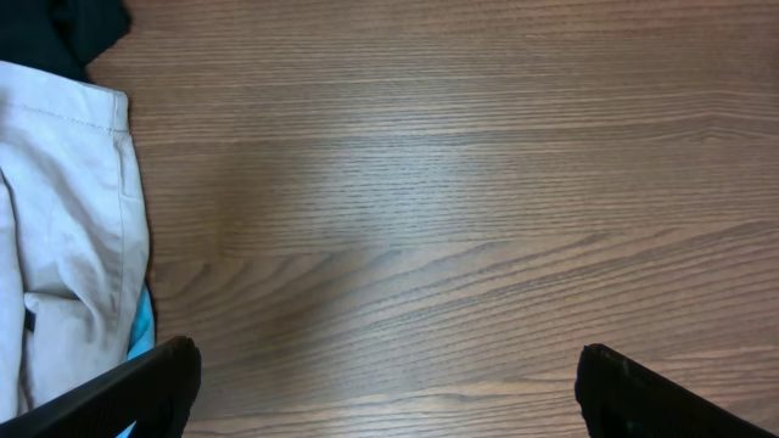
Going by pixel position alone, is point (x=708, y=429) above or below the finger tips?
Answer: Below.
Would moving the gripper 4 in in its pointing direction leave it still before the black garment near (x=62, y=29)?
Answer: Yep.
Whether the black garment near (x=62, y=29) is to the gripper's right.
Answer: Nope.
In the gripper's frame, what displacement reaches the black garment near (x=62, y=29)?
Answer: 8.6 in left; 2.8 in up; 8.6 in forward.
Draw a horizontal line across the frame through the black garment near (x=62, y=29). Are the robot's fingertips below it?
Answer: Yep.
